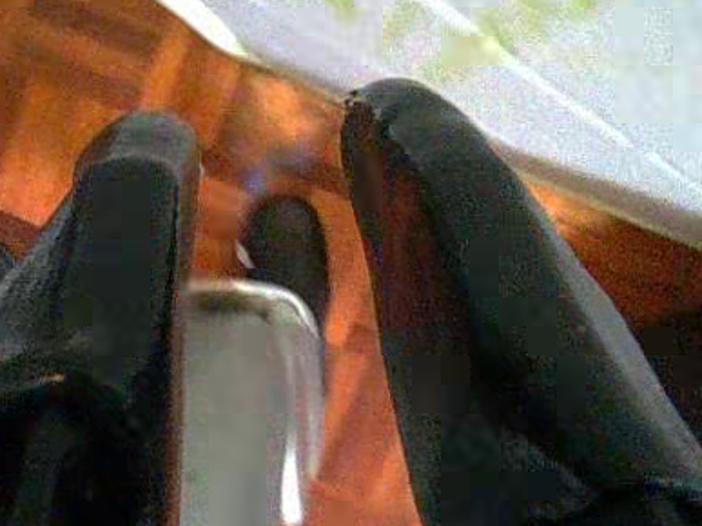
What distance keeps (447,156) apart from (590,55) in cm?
14.9

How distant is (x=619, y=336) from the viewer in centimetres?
6.7

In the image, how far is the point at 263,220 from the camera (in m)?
0.657

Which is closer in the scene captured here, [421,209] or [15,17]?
[421,209]

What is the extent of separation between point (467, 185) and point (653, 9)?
113 mm

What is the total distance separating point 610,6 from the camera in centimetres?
16.7

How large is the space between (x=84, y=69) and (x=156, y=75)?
0.232ft

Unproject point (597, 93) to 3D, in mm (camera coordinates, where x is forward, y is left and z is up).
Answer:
(239, -78, 54)

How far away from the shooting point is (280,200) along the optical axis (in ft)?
2.212

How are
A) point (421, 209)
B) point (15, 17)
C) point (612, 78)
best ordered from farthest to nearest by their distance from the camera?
point (15, 17) > point (612, 78) > point (421, 209)

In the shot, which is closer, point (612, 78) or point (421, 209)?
point (421, 209)

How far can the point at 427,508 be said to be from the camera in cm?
7.8

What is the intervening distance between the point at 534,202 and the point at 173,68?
2.111 feet

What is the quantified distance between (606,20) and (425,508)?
0.455 ft

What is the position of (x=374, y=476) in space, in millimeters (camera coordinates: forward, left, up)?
(788, -22, -219)

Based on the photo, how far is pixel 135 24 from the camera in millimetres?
652

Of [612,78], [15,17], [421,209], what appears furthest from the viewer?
[15,17]

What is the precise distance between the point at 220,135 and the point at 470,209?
639mm

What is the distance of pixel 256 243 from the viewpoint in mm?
642

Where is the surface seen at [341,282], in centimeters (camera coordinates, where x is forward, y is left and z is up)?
(72.7, 1.0, -1.8)

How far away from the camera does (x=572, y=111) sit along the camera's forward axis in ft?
0.903

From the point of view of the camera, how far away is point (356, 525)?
0.807m

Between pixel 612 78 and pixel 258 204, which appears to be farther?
pixel 258 204
